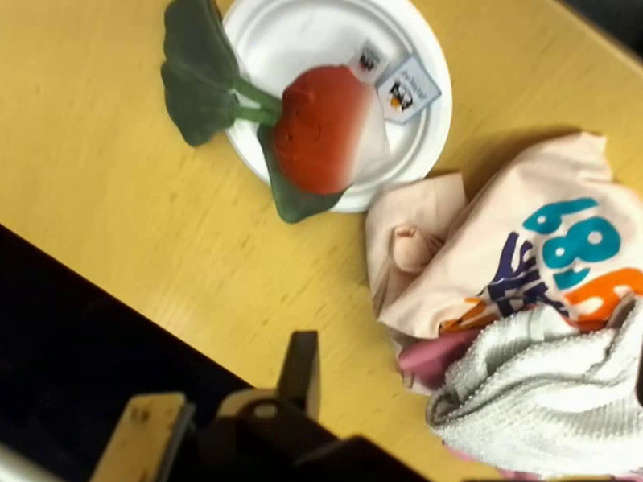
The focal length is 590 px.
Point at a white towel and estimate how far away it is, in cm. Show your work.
Pixel: (536, 409)
Opposite edges: (633, 470), (638, 297)
Span in pixels = √((638 − 633)² + (470 − 297)²) = 173 px
Real span ≈ 11.8 cm
Distance = focal length × real span / span in pixels = 590 × 11.8 / 173 = 40.2 cm
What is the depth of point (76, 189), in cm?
55.1
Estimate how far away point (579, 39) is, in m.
0.365
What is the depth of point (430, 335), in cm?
45.7
